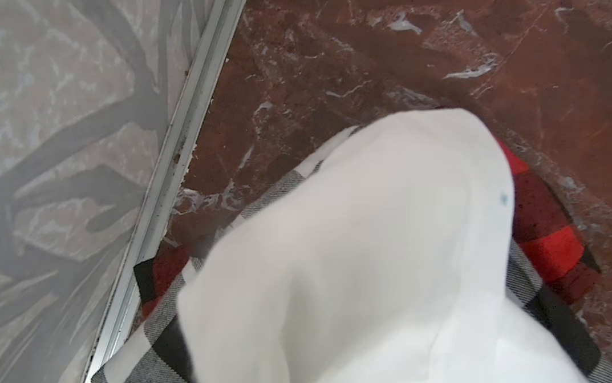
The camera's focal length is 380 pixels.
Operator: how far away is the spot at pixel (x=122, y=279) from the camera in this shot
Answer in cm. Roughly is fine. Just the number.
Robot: 36
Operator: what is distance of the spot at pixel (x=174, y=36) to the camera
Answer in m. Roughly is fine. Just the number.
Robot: 0.33
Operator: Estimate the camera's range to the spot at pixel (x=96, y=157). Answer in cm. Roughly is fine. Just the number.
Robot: 28
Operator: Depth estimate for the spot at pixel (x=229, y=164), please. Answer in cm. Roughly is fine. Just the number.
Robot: 31
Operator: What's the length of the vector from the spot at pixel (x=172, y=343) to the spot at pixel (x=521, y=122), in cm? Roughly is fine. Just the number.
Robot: 28
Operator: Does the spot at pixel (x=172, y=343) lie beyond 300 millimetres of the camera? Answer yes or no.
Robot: no
